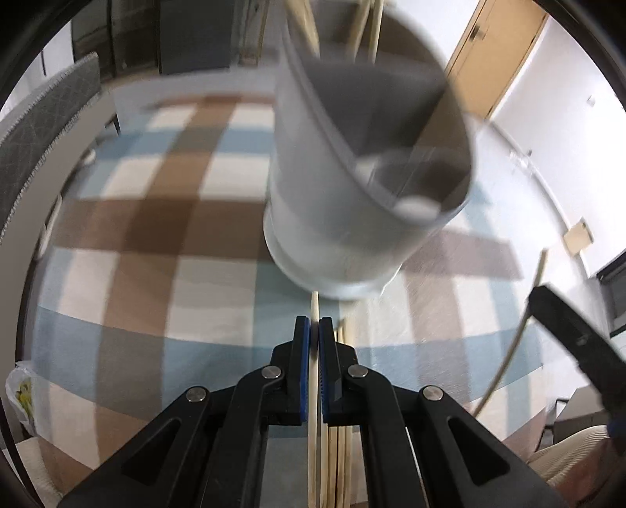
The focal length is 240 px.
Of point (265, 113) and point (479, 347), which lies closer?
point (479, 347)

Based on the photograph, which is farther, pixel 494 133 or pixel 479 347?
pixel 494 133

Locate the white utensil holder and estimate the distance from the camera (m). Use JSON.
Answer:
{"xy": [333, 218], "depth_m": 0.100}

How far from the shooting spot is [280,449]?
12.4 cm

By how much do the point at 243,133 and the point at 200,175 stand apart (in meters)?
0.09

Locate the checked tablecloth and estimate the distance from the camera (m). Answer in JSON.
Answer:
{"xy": [137, 242], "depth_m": 0.166}

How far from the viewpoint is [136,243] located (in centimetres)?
16.5

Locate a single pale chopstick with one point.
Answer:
(313,395)

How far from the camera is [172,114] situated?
255mm

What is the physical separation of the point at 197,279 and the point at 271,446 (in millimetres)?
130

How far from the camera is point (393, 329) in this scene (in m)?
0.18

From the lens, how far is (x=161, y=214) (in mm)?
183

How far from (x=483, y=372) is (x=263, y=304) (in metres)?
0.22

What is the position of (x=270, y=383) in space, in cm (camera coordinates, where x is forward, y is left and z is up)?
(7.0, 1.3, -3.8)

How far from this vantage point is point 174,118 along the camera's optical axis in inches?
9.86

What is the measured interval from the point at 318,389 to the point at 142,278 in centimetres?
15.1

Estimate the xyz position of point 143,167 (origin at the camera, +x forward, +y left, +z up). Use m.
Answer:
(0.202, 0.186, 0.109)

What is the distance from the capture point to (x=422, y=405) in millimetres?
60

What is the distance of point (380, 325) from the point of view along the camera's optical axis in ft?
0.59

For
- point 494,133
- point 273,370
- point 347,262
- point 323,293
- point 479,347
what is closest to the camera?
point 273,370
